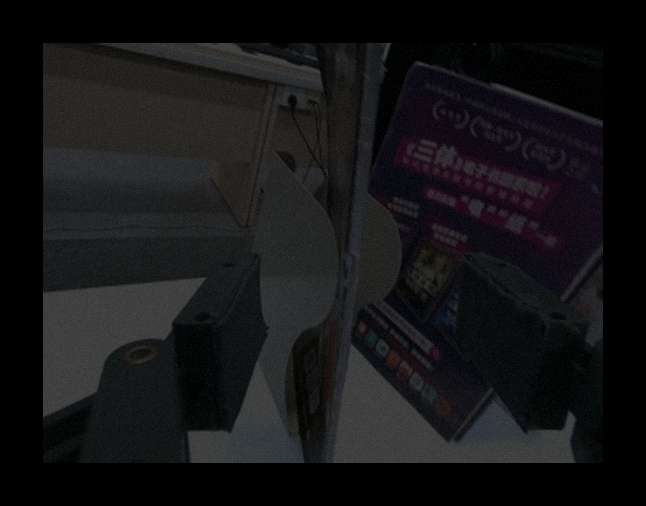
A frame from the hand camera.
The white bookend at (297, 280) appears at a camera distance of 0.26 meters.
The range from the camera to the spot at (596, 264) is 0.24 meters.
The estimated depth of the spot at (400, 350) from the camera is 0.35 meters.
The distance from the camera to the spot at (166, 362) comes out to 0.06 meters.
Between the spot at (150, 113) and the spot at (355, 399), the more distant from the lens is the spot at (150, 113).
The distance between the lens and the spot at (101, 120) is 1.28 meters.
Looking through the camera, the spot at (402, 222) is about 0.34 meters away.
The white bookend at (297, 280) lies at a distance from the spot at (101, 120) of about 1.33 meters.
